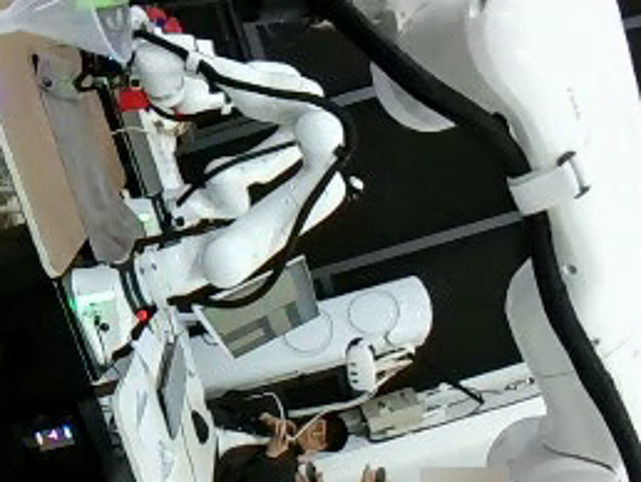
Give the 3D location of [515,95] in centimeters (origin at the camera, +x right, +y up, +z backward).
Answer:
(13.7, 10.1, -61.3)

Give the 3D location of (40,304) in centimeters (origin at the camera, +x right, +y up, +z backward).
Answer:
(-71.0, -15.8, -221.0)

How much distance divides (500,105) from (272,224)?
130.4cm

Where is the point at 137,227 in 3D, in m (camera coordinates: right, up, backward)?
(-0.508, 0.041, -2.480)

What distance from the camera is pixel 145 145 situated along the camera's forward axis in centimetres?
363.9

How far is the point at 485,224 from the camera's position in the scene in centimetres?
507.1

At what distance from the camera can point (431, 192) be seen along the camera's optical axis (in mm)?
5003

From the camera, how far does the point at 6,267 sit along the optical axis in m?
2.234

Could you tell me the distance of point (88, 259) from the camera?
2087 millimetres

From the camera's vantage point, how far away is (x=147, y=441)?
194.9cm

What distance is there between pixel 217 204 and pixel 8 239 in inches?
24.29

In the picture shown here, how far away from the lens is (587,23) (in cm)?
462.0

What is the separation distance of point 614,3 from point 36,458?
3729 mm

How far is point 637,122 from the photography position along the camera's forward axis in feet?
15.567

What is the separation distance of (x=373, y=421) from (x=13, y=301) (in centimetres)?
293.6

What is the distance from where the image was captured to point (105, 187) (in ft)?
7.850
